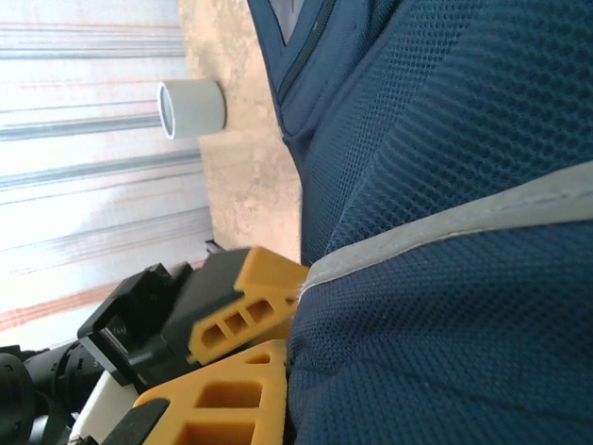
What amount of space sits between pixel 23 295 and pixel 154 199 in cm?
27.3

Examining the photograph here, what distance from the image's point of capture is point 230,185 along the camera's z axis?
1.858ft

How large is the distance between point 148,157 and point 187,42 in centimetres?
21.7

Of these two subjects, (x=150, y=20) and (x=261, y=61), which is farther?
(x=150, y=20)

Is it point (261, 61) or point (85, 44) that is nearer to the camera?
point (261, 61)

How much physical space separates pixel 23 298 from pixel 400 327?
2.500ft

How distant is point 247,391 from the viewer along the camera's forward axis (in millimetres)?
72

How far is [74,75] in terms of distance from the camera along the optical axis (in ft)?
1.932

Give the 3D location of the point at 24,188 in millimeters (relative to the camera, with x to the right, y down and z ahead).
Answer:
(-442, -56, 594)

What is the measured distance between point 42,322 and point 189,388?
0.754m

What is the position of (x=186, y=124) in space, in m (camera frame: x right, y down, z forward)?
(-0.145, -0.128, 0.483)

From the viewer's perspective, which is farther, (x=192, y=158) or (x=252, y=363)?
(x=192, y=158)

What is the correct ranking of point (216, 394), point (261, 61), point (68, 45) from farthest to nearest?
1. point (68, 45)
2. point (261, 61)
3. point (216, 394)

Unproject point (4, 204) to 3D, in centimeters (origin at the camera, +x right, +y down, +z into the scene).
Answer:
(-46.8, -2.9, 58.7)

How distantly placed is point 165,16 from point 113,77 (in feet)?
0.458

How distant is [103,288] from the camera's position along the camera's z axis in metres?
0.700

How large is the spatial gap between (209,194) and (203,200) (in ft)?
0.274

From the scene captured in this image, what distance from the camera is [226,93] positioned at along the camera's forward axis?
49.4cm

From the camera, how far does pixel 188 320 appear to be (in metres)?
0.149

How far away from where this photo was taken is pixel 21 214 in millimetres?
601

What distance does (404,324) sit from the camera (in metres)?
0.063

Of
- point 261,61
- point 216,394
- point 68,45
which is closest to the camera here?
point 216,394

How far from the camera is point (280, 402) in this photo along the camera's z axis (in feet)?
0.204
